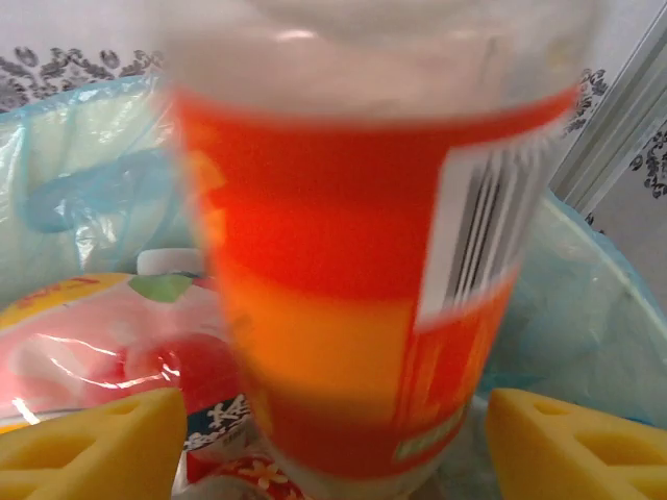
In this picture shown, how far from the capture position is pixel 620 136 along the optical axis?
0.365m

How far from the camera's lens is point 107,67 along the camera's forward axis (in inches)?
12.25

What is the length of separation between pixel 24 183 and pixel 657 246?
17.58 inches

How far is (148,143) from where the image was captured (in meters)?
0.185

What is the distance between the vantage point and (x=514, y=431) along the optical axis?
81 millimetres

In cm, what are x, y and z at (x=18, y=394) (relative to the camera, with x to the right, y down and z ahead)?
(-8.0, 3.6, 10.3)

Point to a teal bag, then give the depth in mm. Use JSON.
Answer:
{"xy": [584, 313], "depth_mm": 131}

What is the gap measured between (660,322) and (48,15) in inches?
15.00

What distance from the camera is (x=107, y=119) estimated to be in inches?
6.98

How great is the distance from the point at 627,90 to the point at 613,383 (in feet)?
1.082

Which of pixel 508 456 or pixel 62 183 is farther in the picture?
pixel 62 183

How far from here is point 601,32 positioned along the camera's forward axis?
0.314 meters

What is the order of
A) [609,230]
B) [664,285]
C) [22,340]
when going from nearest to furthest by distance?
[22,340], [664,285], [609,230]

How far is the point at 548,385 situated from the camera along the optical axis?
14.2 cm

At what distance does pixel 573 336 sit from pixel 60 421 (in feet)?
0.465

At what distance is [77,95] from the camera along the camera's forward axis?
0.555ft

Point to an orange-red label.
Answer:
(355, 260)

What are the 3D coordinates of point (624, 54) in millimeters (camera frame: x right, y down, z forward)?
(237, -162, 330)

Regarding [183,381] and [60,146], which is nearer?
[183,381]
